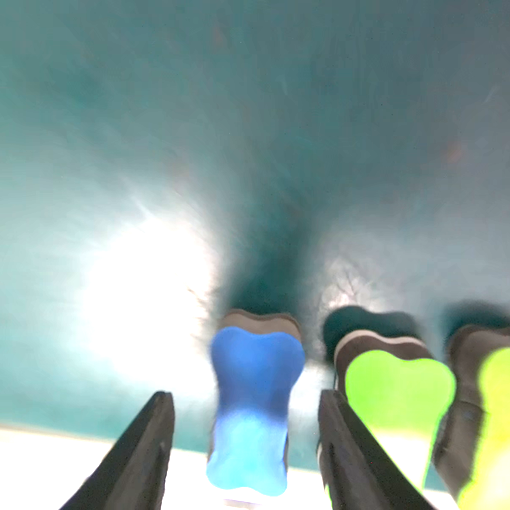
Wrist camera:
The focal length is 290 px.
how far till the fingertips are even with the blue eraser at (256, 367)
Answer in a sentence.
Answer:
Along the gripper's pointing direction, the blue eraser at (256, 367) lies ahead of the fingertips by 0.019 m.
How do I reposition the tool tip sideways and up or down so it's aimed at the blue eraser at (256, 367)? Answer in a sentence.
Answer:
The horizontal and vertical correction to target the blue eraser at (256, 367) is 0.004 m to the right and 0.000 m up.
